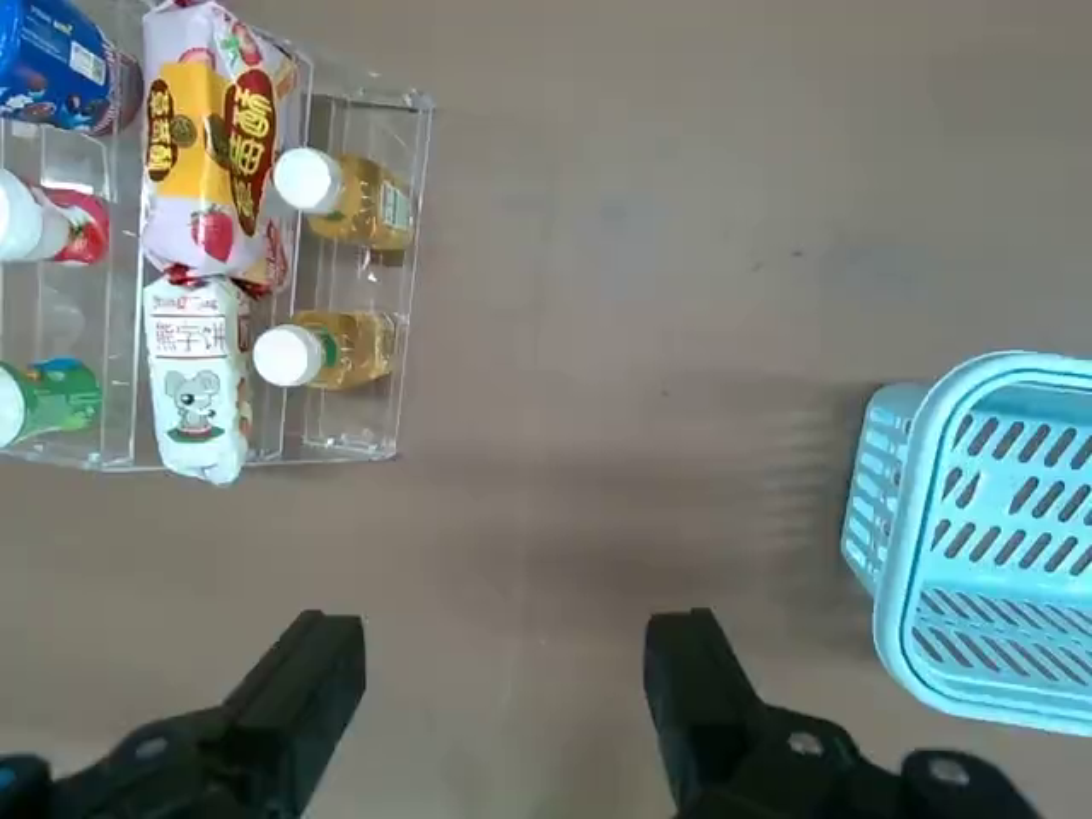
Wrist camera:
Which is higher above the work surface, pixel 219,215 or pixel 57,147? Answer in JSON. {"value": "pixel 219,215"}
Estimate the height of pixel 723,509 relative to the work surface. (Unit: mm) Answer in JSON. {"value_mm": 0}
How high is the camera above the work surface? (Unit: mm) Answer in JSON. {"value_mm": 587}
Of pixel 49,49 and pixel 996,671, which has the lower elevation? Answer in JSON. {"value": "pixel 996,671"}
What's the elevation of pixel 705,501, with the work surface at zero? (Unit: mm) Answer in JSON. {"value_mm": 0}
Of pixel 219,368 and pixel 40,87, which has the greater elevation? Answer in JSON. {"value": "pixel 40,87"}
